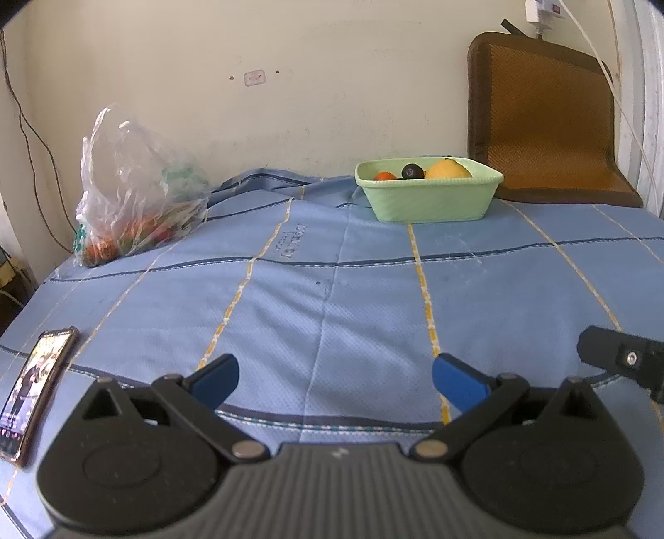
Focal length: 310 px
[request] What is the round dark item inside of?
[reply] the light green basket
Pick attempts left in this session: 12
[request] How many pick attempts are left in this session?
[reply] There are 12 pick attempts left.
[request] What is the Euclidean distance between the brown woven mat at pixel x=548, y=120 and the yellow-orange fruit at pixel x=448, y=169?
[reply] 303 mm.
[request] How far away from the viewer does the blue checked cloth at pixel x=332, y=299 sit?
[reply] 237 mm.
[request] How far would I have to move to get from the blue checked cloth at pixel x=332, y=299 to the light green basket at pixel x=430, y=199 in a straight line?
[reply] 161 mm.
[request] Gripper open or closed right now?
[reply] The gripper is open.
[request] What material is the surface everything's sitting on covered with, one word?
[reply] Fabric
